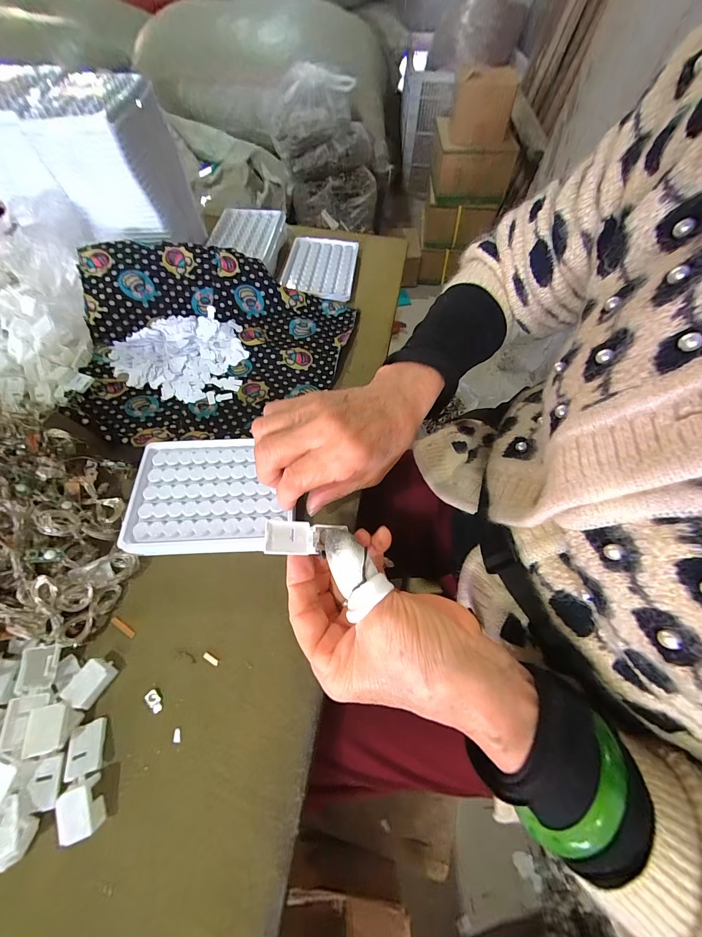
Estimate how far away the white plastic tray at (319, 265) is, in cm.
45.6
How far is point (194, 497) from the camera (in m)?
0.268
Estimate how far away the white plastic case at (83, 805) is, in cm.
19.1
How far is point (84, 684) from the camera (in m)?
0.214
